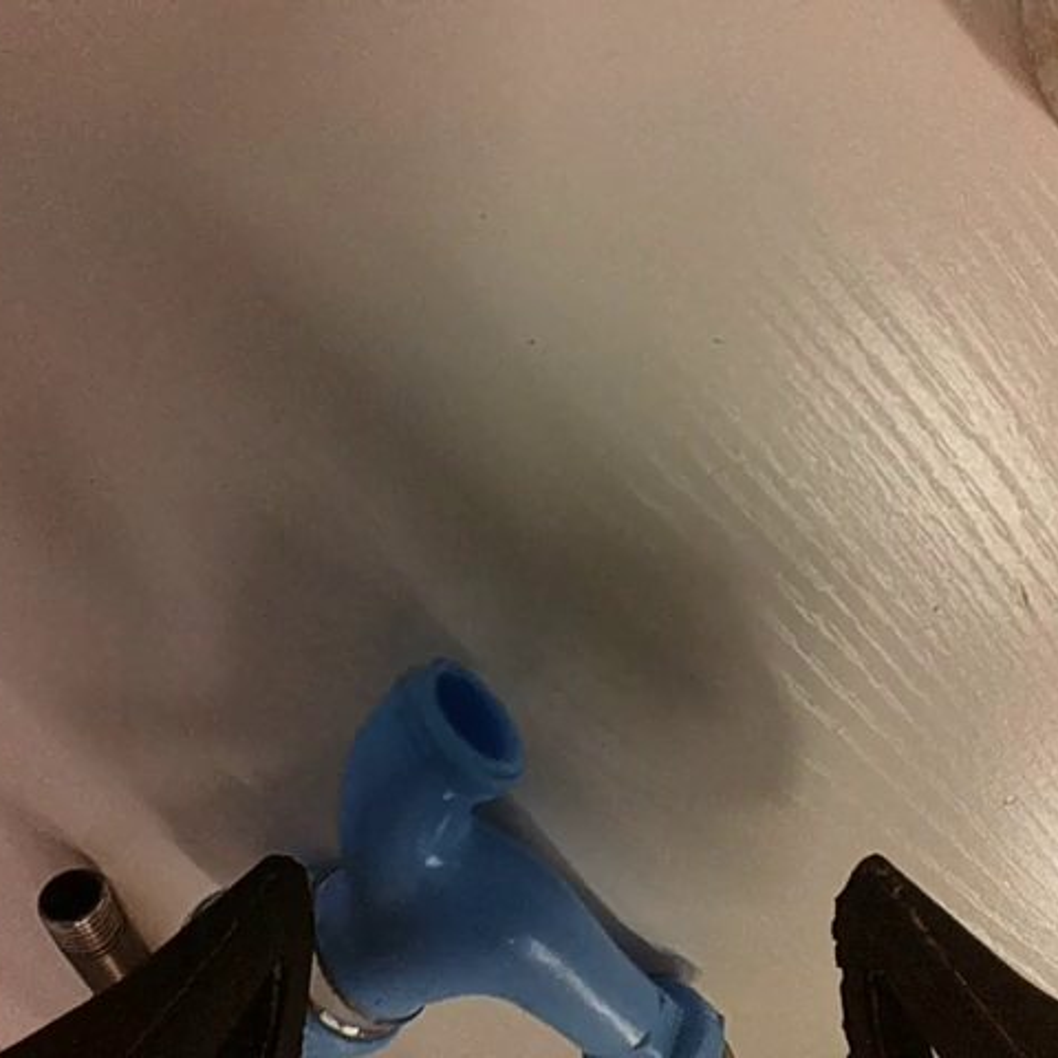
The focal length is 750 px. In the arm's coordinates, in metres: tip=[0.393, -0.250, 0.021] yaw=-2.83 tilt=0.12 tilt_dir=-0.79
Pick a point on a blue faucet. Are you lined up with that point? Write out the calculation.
Blue faucet: at (437, 909)
Going straight down, the gripper lands at: (593, 799)
Error right in the picture ≈ -0.021 m
Error up in the picture ≈ -0.005 m
Picture right, in the arm's axes = (cos(yaw), sin(yaw)) = (cos(-2.83), sin(-2.83)) = (-0.952, -0.307)
Picture up, in the arm's axes = (-sin(yaw), cos(yaw)) = (0.307, -0.952)
Move = error right × picture right + error up × picture up = -0.021 × (-0.952, -0.307) + (-0.005) × (0.307, -0.952) = (0.018, 0.011) m
New position = tip + move = (0.393, -0.250) + (0.018, 0.011) = (0.411, -0.239) m
Length of the move = √(0.018² + 0.011²) = 0.021 m
Lined up (within 0.02 m)? 0.021 ≥ 0.02, so no
